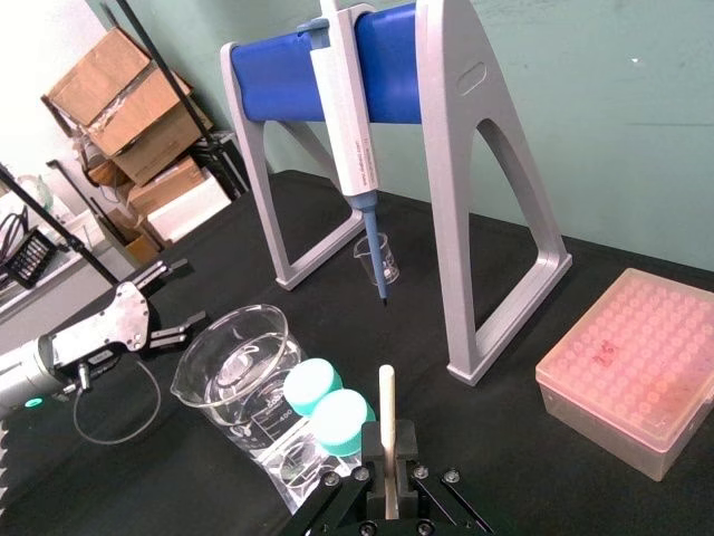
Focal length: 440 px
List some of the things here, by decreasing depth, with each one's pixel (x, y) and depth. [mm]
cardboard box: [141, 248], 2151 mm
cardboard box: [108, 173], 1992 mm
cardboard box: [181, 216], 1746 mm
cardboard box: [172, 134], 1738 mm
cardboard box: [184, 175], 1734 mm
cardboard box: [151, 96], 1628 mm
cardboard box: [115, 60], 1565 mm
black plastic basket: [29, 259], 1193 mm
small clear beaker: [362, 252], 505 mm
glass beaker: [235, 371], 340 mm
tube with turquoise cap: [334, 54], 283 mm
pink pipette tip box: [634, 375], 268 mm
blue gray pipette stand: [433, 65], 248 mm

